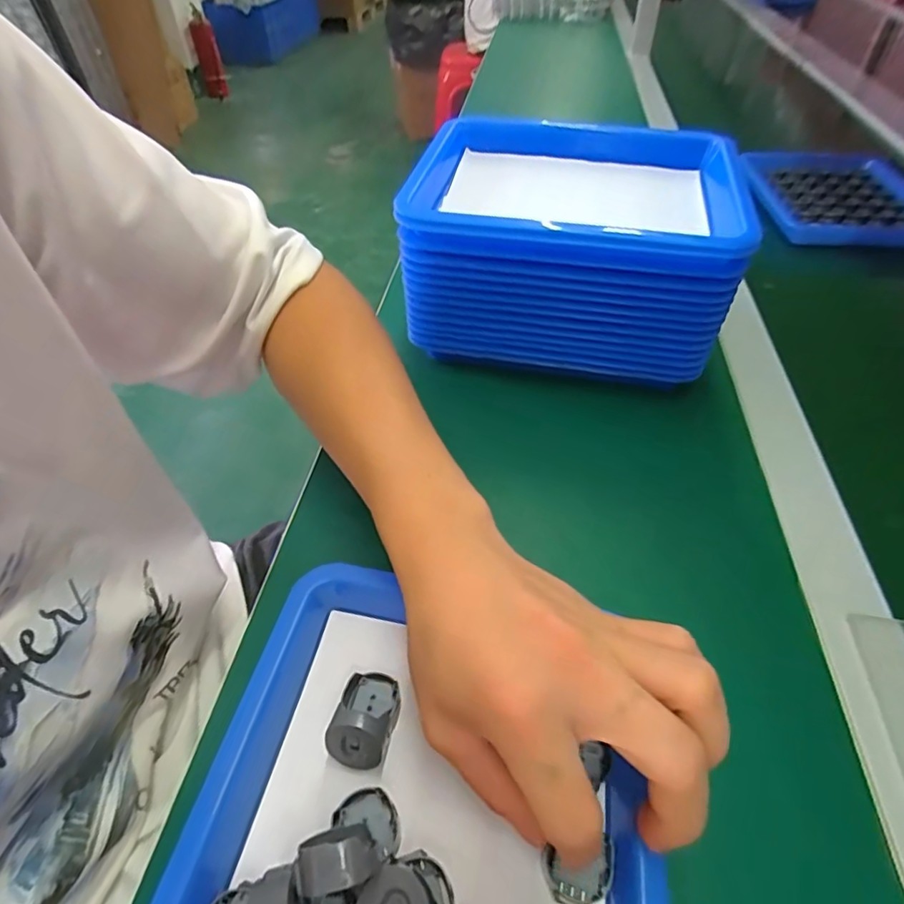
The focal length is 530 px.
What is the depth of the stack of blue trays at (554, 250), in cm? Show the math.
Opposite edges: (397, 232), (762, 232)
Physical size ~ 27.5 cm
Size in the image = 762 - 397 = 365 px
Depth = focal length * physical size / size in the image = 530 * 27.5 / 365 = 39.9 cm
